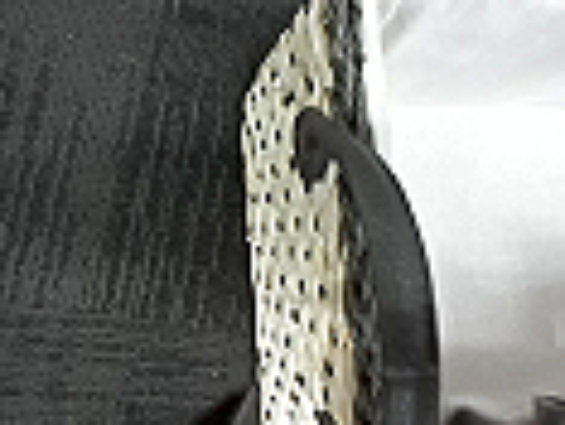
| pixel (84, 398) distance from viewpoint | 272mm |
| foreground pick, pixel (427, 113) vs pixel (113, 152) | pixel (113, 152) |
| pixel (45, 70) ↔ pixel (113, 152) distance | 63mm |
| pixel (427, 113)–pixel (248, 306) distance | 203mm |
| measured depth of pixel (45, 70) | 283mm |
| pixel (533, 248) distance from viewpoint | 354mm |
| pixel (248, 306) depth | 303mm |
